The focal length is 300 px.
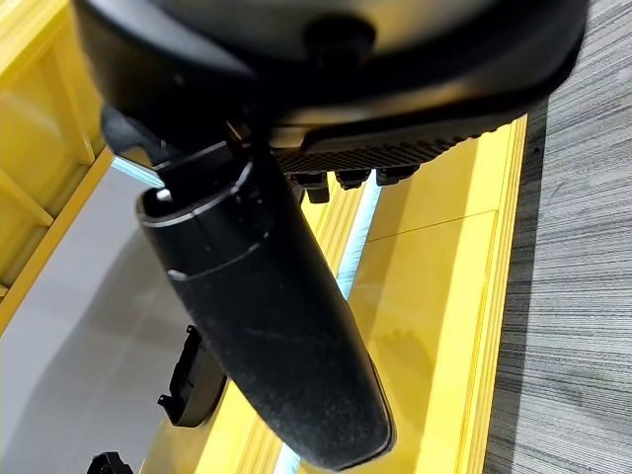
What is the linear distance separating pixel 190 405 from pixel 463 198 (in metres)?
0.69

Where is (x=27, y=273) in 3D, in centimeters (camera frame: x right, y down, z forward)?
(-49.5, 4.9, 52.0)

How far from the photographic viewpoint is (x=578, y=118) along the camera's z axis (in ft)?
2.71

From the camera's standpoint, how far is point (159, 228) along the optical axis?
0.176 feet

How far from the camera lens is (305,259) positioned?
6.1 cm

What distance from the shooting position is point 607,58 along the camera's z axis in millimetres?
811

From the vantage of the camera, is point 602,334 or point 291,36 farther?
point 602,334

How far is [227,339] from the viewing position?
6.1 cm

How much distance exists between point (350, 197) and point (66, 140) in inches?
17.25

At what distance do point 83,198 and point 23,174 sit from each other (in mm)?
146

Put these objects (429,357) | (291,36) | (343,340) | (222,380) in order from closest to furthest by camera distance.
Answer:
1. (291,36)
2. (343,340)
3. (222,380)
4. (429,357)

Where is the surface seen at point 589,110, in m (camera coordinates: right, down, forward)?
(0.753, -0.366, 0.809)

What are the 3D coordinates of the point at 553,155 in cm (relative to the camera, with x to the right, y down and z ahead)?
(68.0, -25.2, 84.5)

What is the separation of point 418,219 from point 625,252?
426mm

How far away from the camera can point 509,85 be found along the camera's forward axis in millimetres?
53

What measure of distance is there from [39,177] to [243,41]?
56.4cm

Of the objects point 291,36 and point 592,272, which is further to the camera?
point 592,272

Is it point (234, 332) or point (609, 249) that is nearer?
point (234, 332)

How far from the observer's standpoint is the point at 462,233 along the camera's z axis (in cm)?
66.5

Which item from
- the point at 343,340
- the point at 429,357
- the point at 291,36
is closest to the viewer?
the point at 291,36

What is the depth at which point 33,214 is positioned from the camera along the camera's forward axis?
0.48 meters

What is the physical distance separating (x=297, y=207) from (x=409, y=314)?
0.68m

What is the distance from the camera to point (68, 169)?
1.670 feet
